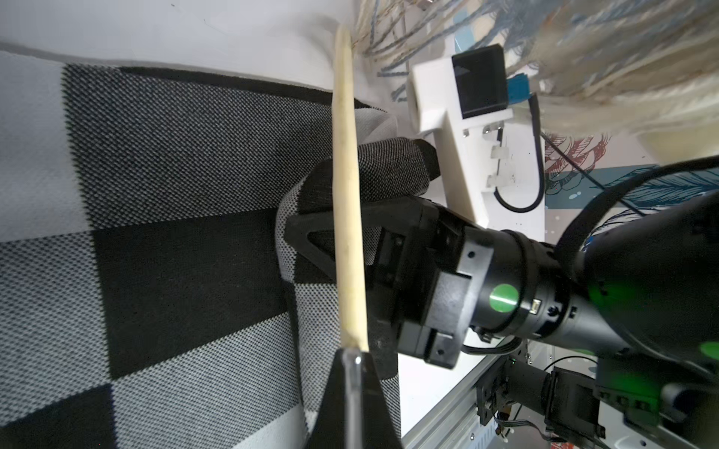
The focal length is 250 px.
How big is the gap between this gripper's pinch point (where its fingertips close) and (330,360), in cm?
8.9

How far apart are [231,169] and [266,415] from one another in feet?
0.55

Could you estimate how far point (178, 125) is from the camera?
0.14m

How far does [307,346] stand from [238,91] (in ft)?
0.56

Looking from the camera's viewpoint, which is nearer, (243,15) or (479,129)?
(479,129)

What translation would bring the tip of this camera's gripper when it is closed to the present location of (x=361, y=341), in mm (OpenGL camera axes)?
(3, 5, -5)

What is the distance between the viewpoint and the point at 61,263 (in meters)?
0.12

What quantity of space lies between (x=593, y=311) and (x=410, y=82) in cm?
14.7

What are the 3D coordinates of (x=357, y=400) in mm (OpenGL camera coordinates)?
(1, -47, -69)

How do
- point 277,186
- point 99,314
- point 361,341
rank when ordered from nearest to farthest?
point 361,341 → point 99,314 → point 277,186

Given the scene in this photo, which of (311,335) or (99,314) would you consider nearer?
(99,314)

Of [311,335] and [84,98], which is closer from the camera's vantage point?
[84,98]

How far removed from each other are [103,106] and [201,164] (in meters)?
0.05

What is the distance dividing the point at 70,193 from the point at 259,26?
0.486 feet

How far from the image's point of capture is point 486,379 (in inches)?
15.86

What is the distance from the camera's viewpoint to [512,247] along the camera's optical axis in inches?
5.42

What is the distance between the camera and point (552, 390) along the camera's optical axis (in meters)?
0.39

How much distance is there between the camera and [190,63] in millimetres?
154

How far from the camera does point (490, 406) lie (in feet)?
1.34

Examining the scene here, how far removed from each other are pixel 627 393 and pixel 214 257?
0.24m

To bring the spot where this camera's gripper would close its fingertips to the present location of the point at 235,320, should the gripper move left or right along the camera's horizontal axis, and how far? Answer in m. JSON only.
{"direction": "left", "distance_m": 0.080}

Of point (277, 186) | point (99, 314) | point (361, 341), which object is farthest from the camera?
point (277, 186)

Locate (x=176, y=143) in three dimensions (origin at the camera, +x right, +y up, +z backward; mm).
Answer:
(-102, 41, -144)

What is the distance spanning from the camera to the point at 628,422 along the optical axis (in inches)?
5.50

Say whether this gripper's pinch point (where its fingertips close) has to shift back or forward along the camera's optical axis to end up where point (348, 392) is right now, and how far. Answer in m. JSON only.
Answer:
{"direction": "back", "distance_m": 0.023}

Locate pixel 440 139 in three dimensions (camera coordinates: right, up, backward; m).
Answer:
(0.051, 0.044, -0.149)

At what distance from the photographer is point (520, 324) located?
0.13m
